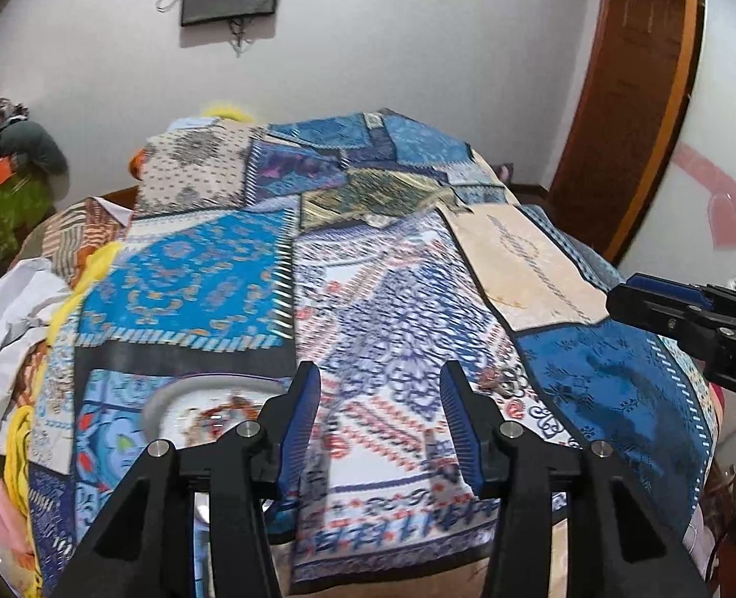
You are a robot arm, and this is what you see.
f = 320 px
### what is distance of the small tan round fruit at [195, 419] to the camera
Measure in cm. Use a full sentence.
This photo doesn't show any small tan round fruit.

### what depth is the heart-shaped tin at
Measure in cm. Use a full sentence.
I don't see any heart-shaped tin in this image.

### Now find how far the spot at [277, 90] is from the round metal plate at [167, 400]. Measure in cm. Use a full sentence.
A straight line from the round metal plate at [167, 400] to the spot at [277, 90] would be 141.5cm long.

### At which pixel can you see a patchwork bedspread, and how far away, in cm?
[380, 287], 27.3cm

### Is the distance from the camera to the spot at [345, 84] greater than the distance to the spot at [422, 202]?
Yep

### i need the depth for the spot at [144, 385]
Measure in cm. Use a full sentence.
Measured from the camera, the spot at [144, 385] is 19.4cm away.

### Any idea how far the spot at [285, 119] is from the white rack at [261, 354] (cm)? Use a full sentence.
There isn't a white rack in this view.

